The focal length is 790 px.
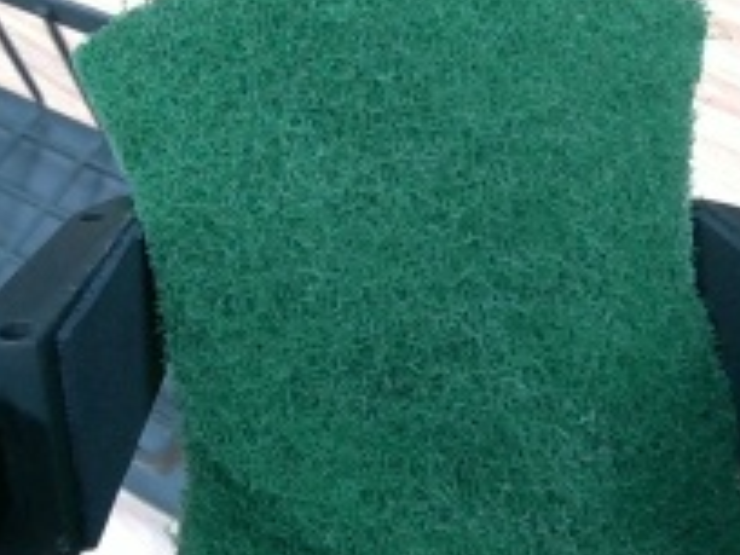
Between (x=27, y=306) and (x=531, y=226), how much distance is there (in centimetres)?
4.8

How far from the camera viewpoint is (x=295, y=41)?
0.253 ft

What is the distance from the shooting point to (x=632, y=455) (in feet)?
0.255

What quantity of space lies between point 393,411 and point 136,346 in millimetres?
29

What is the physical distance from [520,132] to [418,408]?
0.029 meters

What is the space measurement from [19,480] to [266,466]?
2.2cm

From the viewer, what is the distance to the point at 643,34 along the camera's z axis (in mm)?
78

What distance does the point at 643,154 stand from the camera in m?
0.079

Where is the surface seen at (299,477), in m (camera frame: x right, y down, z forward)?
(-0.007, 0.019, 0.078)

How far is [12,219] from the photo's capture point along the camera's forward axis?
0.259 meters

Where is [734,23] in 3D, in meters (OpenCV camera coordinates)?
(0.153, -0.107, 0.325)

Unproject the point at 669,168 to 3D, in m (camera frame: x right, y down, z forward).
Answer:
(0.031, -0.011, 0.081)

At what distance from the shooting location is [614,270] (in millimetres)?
79

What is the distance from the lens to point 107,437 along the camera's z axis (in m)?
0.078

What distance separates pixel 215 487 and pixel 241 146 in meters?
0.035

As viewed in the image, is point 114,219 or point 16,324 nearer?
point 16,324

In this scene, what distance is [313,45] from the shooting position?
0.252 feet

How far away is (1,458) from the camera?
6.9 centimetres
